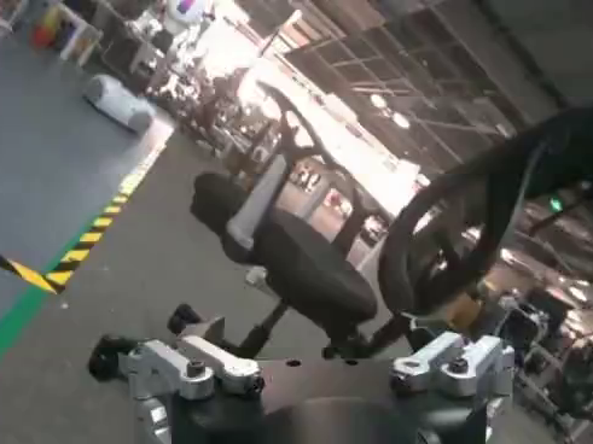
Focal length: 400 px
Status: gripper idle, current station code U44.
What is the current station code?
U44

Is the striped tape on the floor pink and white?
No, the striped tape is yellow and black.

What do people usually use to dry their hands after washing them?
A towel

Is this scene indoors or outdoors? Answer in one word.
Indoors

Nearer to camera: the point at x=91, y=339, or the point at x=304, y=151?
the point at x=304, y=151

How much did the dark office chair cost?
Can't tell from the photo.

